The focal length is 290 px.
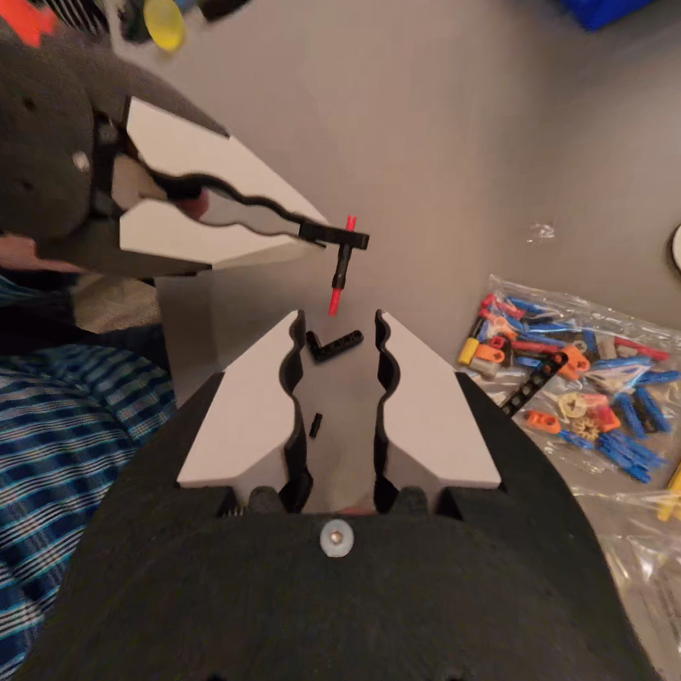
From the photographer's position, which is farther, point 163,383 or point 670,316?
point 163,383

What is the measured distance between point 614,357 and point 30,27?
198.4 cm

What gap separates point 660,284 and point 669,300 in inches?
0.40

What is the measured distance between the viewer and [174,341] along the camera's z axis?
0.841 ft

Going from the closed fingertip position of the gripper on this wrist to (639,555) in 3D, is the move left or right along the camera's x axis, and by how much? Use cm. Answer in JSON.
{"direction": "right", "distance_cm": 14.4}

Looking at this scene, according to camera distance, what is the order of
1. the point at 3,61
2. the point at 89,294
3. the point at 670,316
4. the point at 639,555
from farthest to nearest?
1. the point at 89,294
2. the point at 670,316
3. the point at 639,555
4. the point at 3,61

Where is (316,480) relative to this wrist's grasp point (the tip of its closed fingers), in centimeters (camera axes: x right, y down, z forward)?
(-1.7, 11.0, 4.1)

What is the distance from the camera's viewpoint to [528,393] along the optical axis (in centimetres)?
16.1

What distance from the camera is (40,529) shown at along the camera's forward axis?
16.2 centimetres

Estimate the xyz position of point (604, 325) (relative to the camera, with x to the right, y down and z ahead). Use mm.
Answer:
(153, -9, 165)

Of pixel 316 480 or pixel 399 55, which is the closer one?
pixel 316 480

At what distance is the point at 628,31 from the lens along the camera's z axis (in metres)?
0.203

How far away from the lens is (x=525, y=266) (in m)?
0.187

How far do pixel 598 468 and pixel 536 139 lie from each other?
8.58 inches

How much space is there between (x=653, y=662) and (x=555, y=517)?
6.42 inches

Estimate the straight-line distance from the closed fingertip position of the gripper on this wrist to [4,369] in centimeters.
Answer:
30.8

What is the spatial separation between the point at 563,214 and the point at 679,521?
0.585ft

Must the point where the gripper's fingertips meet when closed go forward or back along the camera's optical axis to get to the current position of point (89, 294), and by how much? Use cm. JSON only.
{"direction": "forward", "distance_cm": 120.9}

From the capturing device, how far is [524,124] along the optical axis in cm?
20.9

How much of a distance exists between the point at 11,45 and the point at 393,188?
0.207 meters

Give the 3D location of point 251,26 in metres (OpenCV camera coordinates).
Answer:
(-0.103, -0.362, 0.330)

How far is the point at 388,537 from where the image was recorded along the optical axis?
0.163 feet

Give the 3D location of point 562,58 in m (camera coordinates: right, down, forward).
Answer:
(0.165, -0.210, 0.213)

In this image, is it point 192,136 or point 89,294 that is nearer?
point 192,136

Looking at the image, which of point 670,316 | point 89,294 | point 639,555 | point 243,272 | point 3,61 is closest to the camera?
point 3,61

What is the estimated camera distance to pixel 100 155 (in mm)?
127

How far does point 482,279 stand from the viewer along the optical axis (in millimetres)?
193
